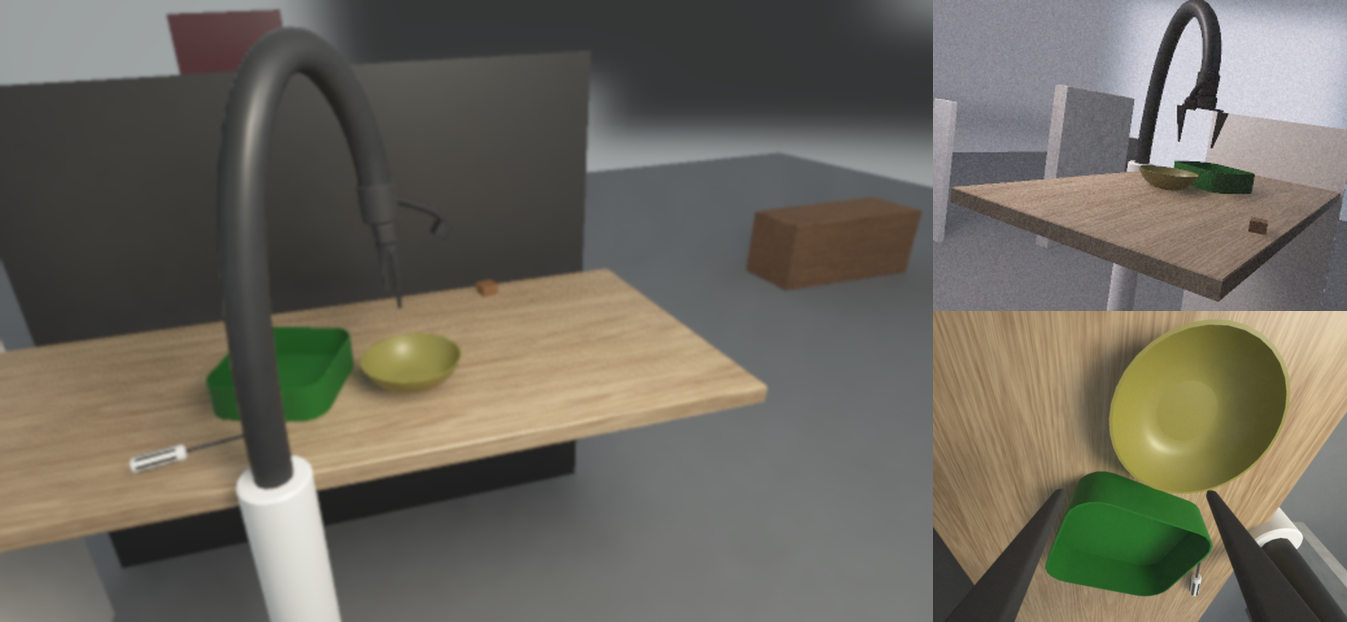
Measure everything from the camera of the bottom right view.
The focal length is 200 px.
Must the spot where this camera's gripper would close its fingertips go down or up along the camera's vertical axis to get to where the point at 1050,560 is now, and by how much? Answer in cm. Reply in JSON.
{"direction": "down", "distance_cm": 12.4}

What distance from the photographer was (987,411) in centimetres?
21.2

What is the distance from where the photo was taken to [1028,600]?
1.502ft

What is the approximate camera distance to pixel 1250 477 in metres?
0.28

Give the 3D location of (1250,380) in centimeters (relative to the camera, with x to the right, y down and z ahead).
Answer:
(10.3, -8.1, 18.4)

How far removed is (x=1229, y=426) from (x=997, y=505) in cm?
33.1

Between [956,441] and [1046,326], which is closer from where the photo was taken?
[1046,326]

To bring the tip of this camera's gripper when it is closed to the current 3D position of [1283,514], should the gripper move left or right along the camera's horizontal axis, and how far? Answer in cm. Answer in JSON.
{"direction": "right", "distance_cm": 25.4}

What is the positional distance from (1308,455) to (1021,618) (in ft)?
2.34

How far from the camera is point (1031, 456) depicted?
0.24 m

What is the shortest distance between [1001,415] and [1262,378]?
0.866 ft

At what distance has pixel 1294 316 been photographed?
0.17m

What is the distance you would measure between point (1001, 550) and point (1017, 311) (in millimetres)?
361

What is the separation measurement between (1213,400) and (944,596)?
0.80 m

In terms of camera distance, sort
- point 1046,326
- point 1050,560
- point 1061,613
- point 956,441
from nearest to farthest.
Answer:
point 1046,326, point 956,441, point 1050,560, point 1061,613

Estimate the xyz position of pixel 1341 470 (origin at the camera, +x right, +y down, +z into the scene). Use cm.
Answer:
(123.1, 2.6, 120.8)

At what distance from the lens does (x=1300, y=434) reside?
24.1cm

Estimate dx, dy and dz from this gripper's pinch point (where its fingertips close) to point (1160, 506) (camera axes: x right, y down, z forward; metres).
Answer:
(0.028, 0.036, 0.134)

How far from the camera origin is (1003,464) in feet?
0.82

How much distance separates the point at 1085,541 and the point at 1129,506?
6.27 inches

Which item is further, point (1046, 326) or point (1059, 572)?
point (1059, 572)

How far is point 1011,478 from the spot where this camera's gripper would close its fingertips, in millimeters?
221

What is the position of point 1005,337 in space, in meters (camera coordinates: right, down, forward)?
(-0.120, -0.115, 0.176)

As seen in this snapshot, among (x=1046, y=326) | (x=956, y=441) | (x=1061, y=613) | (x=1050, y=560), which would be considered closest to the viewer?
(x=1046, y=326)

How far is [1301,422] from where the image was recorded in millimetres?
232

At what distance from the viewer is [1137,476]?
8.36 inches
